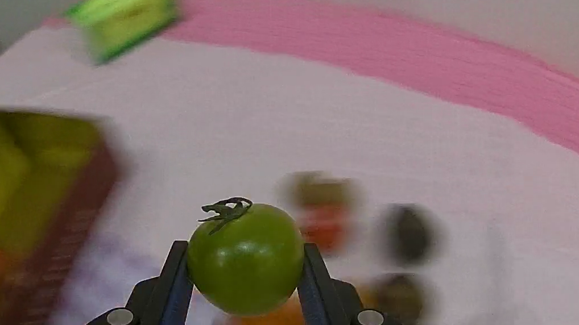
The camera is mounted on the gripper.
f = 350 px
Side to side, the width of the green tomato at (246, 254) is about 0.04 meters.
